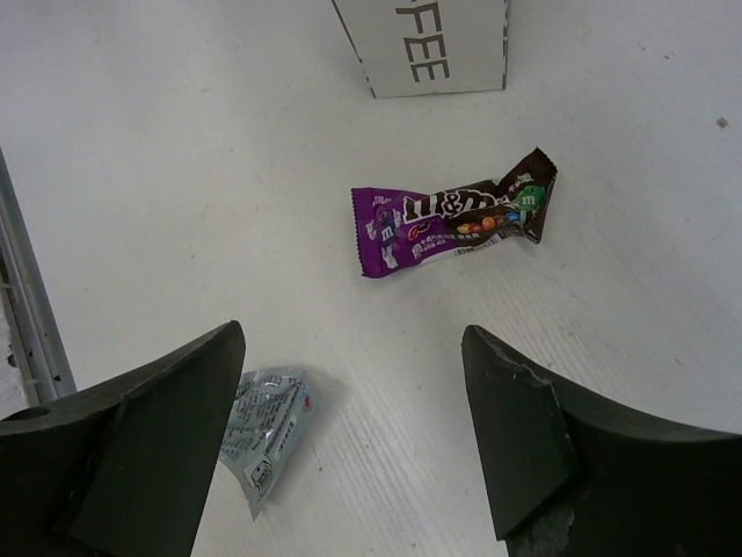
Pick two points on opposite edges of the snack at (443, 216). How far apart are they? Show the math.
Real span ≈ 11.8 cm
Edge pixels: (357, 235), (550, 193)
Apparent span = √((550 - 357)² + (235 - 193)²) = 198 px
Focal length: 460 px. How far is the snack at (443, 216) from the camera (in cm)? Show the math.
Distance from the camera = focal length × real span / apparent span = 460 × 11.8 / 198 = 27.4 cm
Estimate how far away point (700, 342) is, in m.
0.253
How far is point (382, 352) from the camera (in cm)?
29.8
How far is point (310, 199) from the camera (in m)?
0.334
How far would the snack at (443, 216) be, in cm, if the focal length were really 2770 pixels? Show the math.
Distance from the camera = focal length × real span / apparent span = 2770 × 11.8 / 198 = 165.1 cm
